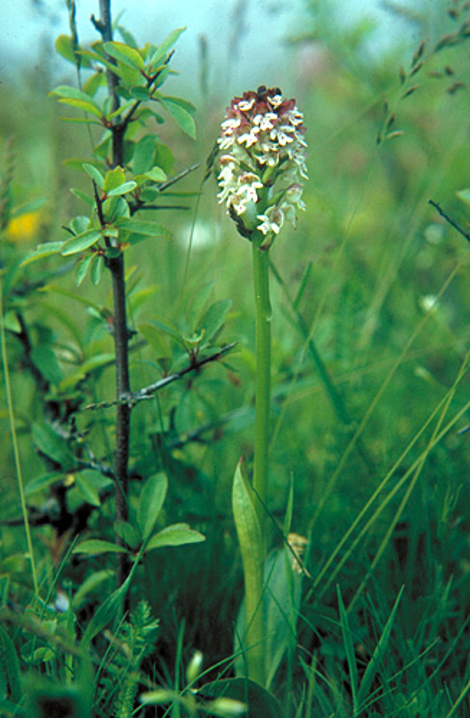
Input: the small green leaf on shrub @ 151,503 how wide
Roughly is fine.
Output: 7 millimeters
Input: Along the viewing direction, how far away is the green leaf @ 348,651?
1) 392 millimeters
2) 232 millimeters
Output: 2)
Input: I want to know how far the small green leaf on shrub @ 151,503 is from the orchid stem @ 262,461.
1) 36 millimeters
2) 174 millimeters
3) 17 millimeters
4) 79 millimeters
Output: 1)
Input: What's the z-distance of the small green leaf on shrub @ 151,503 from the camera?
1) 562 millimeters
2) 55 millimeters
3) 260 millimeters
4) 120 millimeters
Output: 3)
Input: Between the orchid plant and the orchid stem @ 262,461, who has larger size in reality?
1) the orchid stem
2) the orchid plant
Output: 2)
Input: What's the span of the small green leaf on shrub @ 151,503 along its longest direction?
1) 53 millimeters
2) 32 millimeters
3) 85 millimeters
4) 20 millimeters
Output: 4)
